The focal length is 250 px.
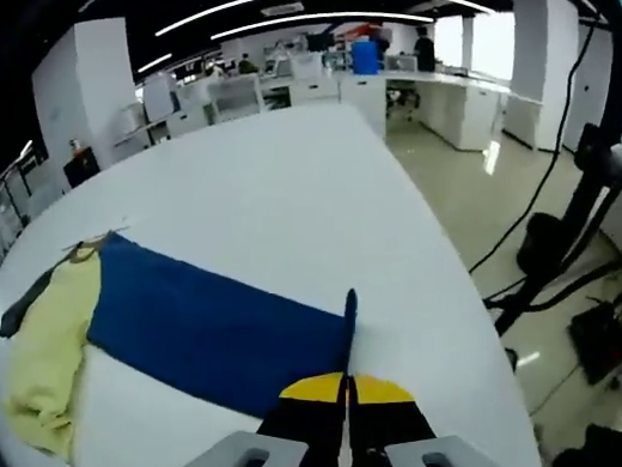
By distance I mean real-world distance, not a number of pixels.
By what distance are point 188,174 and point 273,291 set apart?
15.71 inches

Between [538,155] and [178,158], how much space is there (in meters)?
3.753

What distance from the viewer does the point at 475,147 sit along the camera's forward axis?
215.8cm

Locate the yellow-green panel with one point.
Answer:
(52,350)

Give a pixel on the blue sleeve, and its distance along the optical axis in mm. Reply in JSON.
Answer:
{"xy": [213, 332], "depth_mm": 183}

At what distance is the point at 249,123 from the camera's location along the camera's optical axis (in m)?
0.743

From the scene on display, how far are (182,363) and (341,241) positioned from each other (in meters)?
0.185

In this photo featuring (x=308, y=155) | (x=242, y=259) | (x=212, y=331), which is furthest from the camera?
(x=308, y=155)

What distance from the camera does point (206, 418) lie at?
0.430 feet

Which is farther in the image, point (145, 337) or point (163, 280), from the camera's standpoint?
point (163, 280)

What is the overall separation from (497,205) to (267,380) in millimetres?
1934

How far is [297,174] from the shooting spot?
15.20 inches

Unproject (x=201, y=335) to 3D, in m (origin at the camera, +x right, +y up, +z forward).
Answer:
(-0.091, -0.080, 0.182)

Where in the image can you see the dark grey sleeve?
(28, 302)

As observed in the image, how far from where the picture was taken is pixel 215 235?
0.293 metres

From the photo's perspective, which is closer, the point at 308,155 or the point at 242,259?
the point at 242,259

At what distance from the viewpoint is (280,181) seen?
37.5cm

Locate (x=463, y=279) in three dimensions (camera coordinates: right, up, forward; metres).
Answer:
(0.131, -0.038, 0.189)

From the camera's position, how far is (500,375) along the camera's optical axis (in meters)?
0.118

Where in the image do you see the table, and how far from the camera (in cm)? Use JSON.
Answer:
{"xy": [290, 189], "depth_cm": 34.9}

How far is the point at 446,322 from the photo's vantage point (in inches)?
6.39
